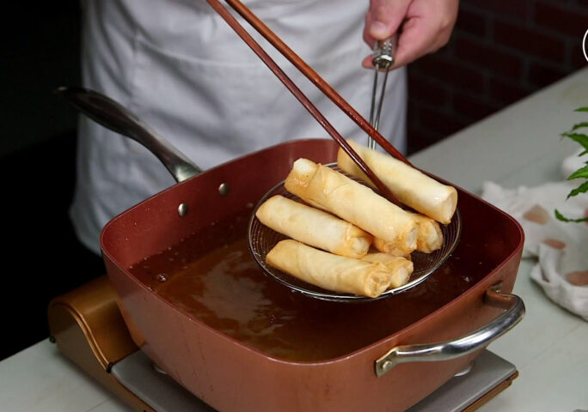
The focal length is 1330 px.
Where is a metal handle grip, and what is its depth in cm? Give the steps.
Position in the image: (463, 341)
Opposite edges: (376, 373), (523, 306)
Apparent span = √((523 - 376)² + (373 - 306)²) = 162 px
Actual span ≈ 10.9 cm
Distance = focal length · actual span / apparent span = 1330 · 10.9 / 162 = 89.5 cm
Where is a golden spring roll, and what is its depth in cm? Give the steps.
Position in the image: (352, 203)
Opposite edges: (291, 171), (415, 238)
Apparent span = √((415 - 291)² + (238 - 171)²) = 141 px
Actual span ≈ 10.4 cm
Distance = focal length · actual span / apparent span = 1330 · 10.4 / 141 = 98.1 cm
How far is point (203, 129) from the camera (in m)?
1.396
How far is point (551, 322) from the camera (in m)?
1.120
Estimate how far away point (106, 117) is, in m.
1.151
